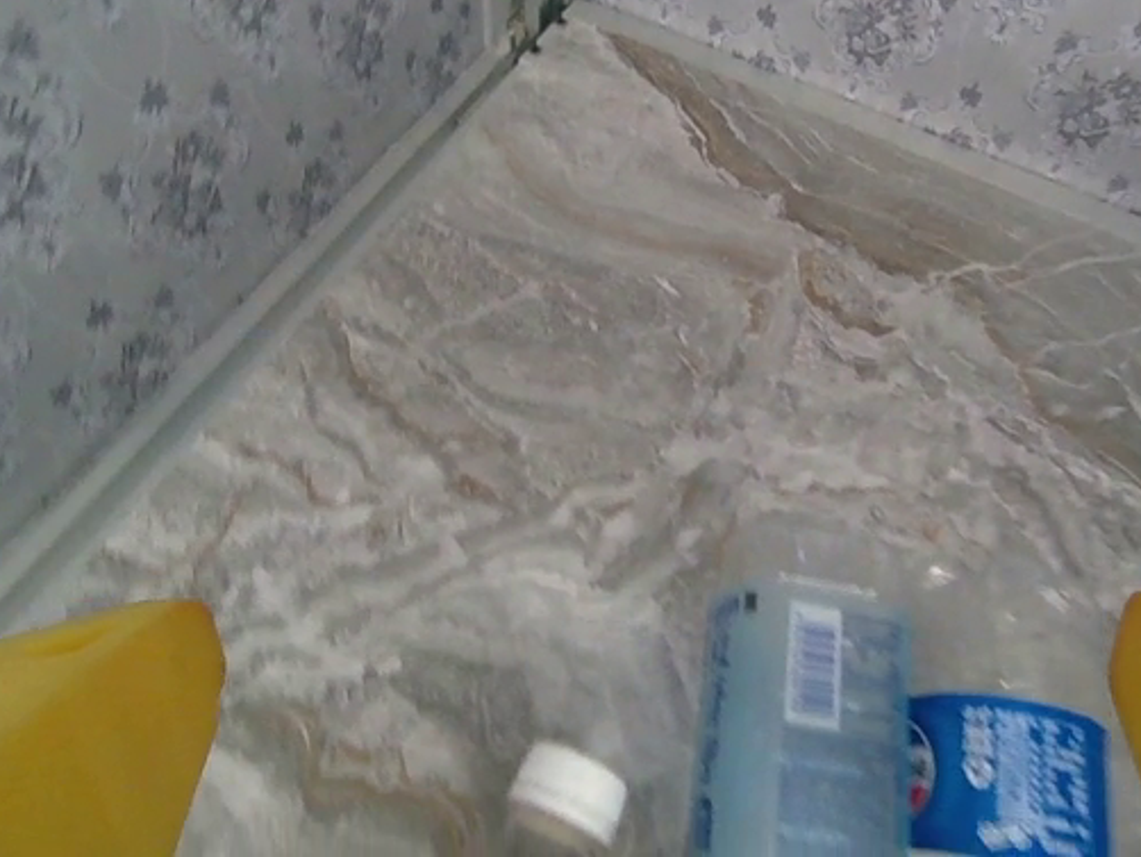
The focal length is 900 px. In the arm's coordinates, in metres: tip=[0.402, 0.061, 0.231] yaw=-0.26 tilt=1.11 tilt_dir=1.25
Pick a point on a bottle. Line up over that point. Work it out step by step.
Bottle: pixel (803, 703)
Going straight down, the gripper lands: below the picture
Gap right in the picture ≈ 0.057 m
Gap up in the picture ≈ 0.034 m
Picture right, in the arm's axes = (cos(yaw), sin(yaw)) = (cos(-0.26), sin(-0.26)) = (0.966, -0.257)
Picture up, in the arm's axes = (-sin(yaw), cos(yaw)) = (0.257, 0.966)
Move = gap right * picture right + gap up * picture up = 0.057 * (0.966, -0.257) + 0.034 * (0.257, 0.966) = (0.064, 0.018) m
Target = tip + move = (0.402, 0.061) + (0.064, 0.018) = (0.466, 0.079) m
Length of the move = sqrt(0.064^2 + 0.018^2) = 0.066 m
Lined up already (within 0.02 m)? 0.066 >= 0.02, so no
